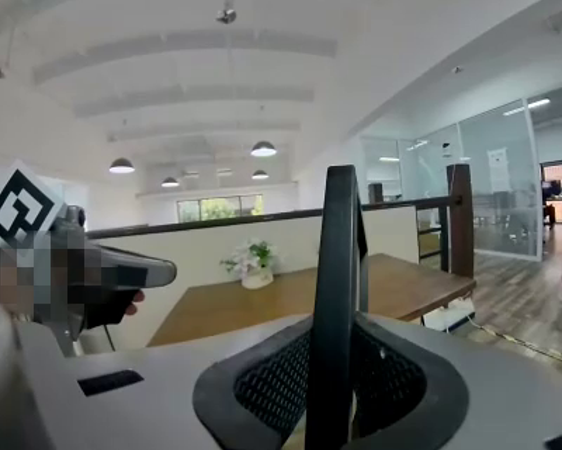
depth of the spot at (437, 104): 280.9 cm
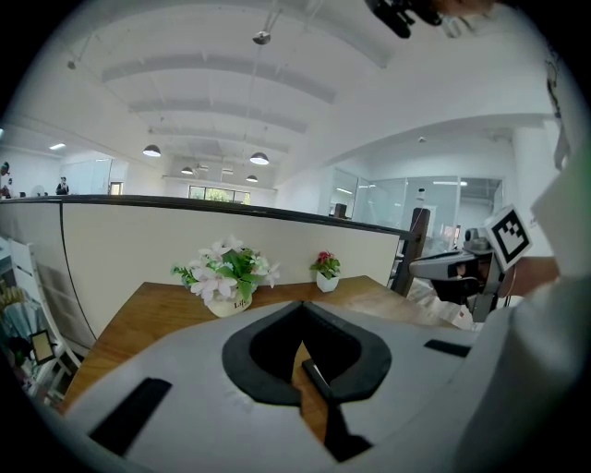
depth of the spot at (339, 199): 365.9 cm
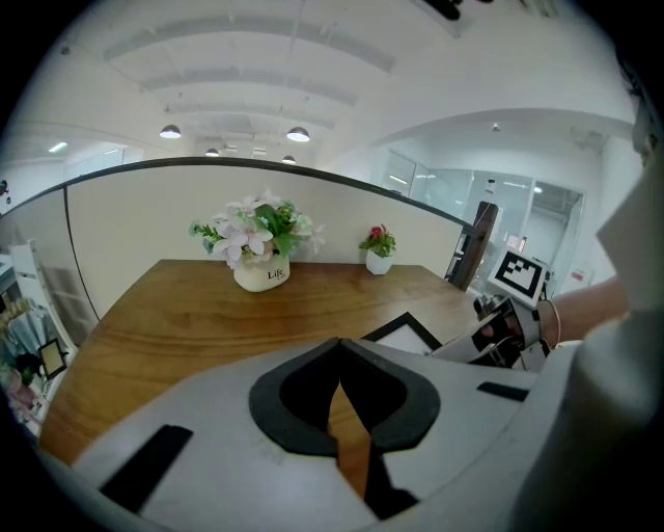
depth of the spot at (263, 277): 29.7 cm
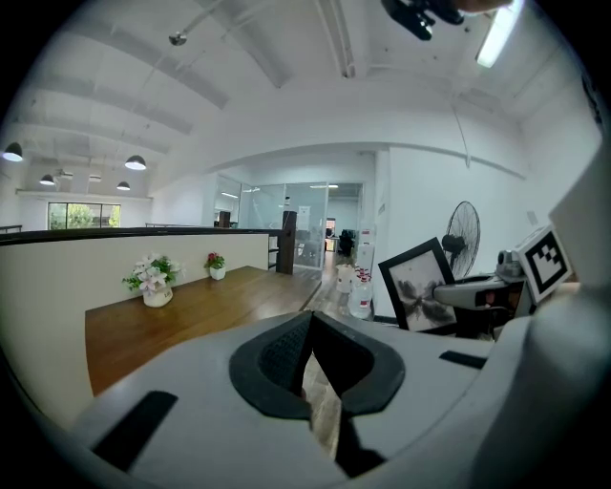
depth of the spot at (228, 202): 368.6 cm
